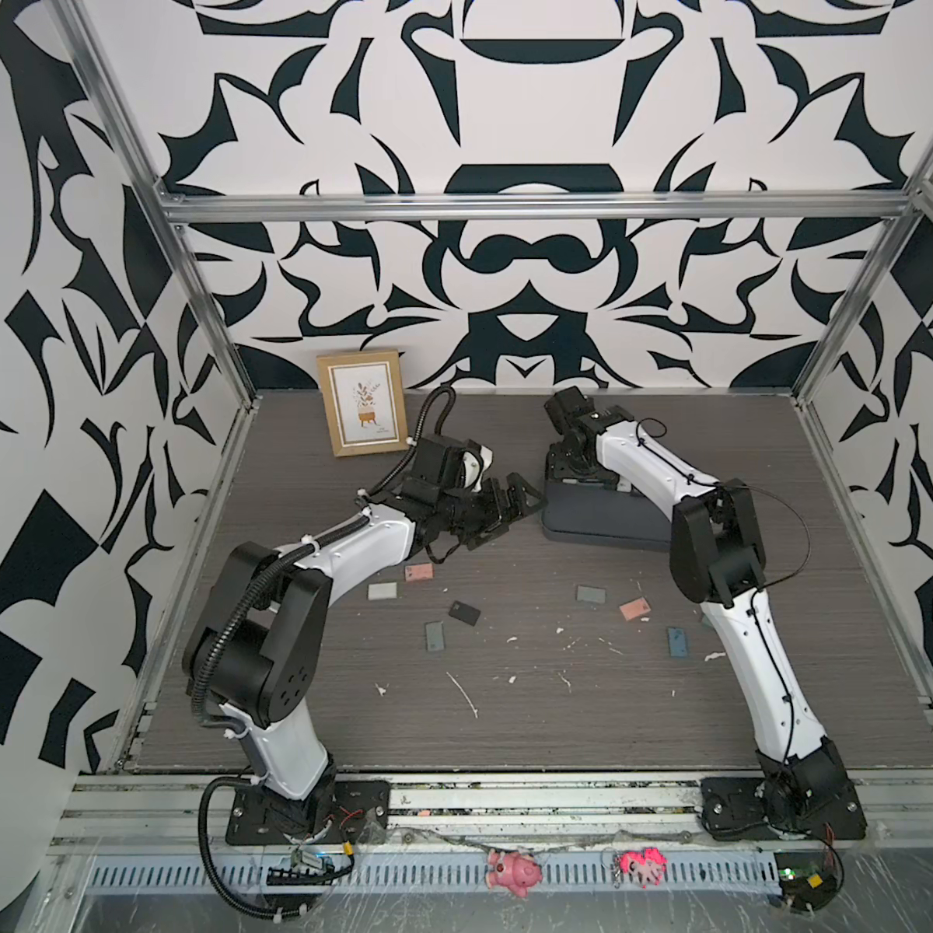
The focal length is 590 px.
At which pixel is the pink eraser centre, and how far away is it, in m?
(629, 611), 0.927 m
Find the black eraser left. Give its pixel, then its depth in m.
(464, 613), 0.930 m
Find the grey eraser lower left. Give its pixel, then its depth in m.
(434, 631), 0.901 m
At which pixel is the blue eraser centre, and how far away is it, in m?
(676, 636), 0.895 m
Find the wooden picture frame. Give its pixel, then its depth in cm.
(366, 403), 108.1 cm
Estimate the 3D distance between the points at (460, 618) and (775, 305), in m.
0.82
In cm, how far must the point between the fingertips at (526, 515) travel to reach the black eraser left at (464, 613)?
18.8
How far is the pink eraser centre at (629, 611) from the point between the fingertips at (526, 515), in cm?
22.6
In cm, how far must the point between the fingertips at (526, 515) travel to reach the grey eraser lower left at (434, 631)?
22.8
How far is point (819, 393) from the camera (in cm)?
124.0
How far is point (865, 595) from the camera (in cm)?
95.8
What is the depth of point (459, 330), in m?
1.15
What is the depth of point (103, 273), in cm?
84.1
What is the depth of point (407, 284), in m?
1.08
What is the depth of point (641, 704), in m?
0.84
